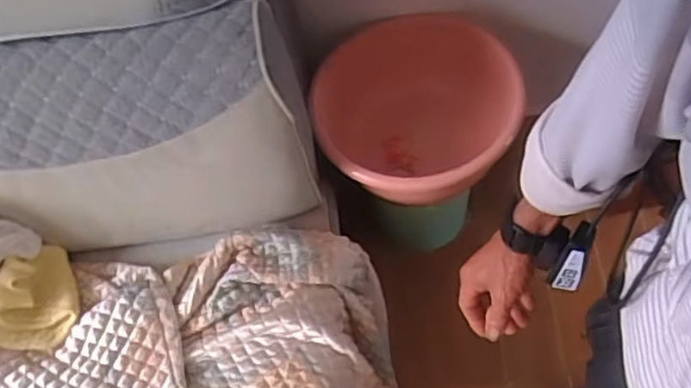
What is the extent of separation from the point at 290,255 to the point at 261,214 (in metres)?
0.095

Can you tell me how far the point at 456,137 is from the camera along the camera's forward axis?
1.247 meters

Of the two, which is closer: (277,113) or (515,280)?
(515,280)

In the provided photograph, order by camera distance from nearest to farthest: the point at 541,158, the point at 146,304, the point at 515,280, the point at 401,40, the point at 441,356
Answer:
the point at 541,158, the point at 515,280, the point at 146,304, the point at 401,40, the point at 441,356

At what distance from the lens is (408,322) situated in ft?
4.374

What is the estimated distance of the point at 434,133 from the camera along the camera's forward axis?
1.239 meters

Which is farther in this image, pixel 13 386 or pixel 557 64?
pixel 557 64

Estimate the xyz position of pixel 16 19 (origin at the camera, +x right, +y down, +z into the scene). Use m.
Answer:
(-0.419, -0.222, 0.905)

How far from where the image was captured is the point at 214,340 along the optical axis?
1.007m

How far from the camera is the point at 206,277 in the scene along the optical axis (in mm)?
1028

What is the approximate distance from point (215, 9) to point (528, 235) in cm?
53.7

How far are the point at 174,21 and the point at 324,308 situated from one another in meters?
0.466

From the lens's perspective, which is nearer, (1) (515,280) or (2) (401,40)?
(1) (515,280)

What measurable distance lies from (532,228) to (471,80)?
2.325 feet

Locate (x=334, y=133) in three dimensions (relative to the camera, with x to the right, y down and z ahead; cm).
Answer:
(-1.6, -10.6, 118.8)

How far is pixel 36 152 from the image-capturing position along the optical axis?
3.172 feet

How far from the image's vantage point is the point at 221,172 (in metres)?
1.002

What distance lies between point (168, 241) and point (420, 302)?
52.3cm

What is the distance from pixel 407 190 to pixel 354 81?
0.233 m

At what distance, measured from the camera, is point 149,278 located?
3.443ft

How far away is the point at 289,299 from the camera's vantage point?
3.327 feet

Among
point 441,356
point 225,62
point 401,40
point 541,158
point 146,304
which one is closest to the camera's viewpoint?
point 541,158

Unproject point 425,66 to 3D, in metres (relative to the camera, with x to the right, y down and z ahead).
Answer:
(0.150, -0.234, 1.220)
